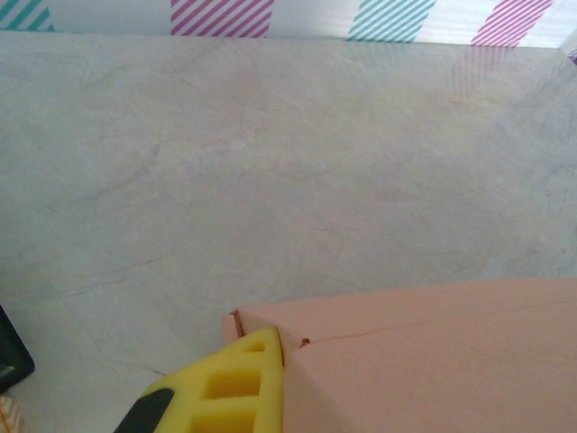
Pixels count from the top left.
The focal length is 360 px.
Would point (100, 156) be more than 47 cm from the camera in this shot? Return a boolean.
False
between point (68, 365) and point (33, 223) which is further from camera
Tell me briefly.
point (33, 223)
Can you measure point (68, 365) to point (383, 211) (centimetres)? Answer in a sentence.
It's about 20.6 cm.
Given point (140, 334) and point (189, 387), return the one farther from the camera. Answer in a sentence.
It's point (140, 334).
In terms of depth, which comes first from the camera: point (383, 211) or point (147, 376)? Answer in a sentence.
That's point (147, 376).
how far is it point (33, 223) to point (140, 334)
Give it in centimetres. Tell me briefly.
roughly 8.3 cm
